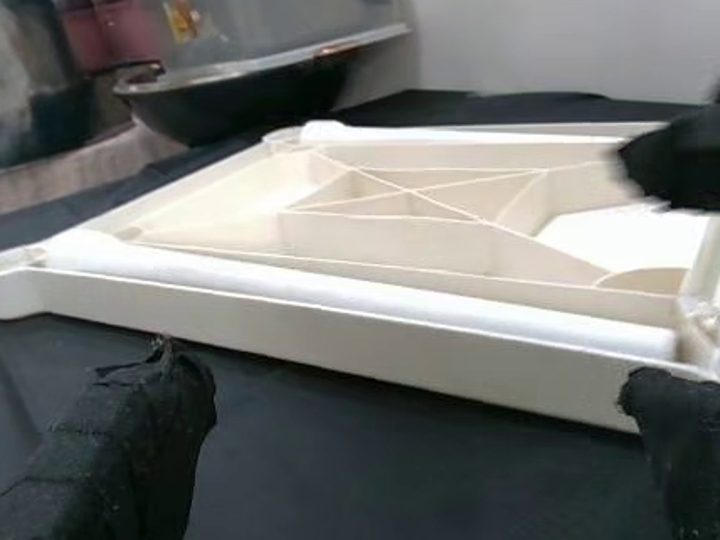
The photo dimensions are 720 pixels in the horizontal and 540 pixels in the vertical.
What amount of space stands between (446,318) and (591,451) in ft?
0.258

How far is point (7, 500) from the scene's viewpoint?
6.4 cm

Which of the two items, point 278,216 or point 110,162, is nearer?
point 278,216

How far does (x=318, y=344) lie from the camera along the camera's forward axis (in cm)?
33.0

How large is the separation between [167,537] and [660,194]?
154mm

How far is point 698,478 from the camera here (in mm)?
81

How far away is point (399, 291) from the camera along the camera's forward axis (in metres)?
0.317

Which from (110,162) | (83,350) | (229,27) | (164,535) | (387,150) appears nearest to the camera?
(164,535)

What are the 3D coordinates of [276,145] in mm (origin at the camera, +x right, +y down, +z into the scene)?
(-78, -118, 660)

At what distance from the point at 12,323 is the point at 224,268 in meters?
0.184

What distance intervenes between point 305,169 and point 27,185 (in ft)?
1.845

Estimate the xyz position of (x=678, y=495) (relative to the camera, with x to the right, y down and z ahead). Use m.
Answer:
(0.041, 0.029, 0.087)

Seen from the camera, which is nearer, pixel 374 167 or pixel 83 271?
pixel 83 271

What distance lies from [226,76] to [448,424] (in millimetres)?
641

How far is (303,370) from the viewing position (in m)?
0.347

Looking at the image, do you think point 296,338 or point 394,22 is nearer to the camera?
point 296,338

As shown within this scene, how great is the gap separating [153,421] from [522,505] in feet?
0.612

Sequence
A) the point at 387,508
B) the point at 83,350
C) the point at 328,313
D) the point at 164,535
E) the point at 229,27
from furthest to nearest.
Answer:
the point at 229,27, the point at 83,350, the point at 328,313, the point at 387,508, the point at 164,535

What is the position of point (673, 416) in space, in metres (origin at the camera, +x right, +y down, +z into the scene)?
(0.042, 0.020, 0.090)

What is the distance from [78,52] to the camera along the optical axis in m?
1.092

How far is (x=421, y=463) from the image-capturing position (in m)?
0.267

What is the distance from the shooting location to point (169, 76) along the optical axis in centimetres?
95.4

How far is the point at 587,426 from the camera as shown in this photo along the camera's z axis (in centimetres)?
26.7
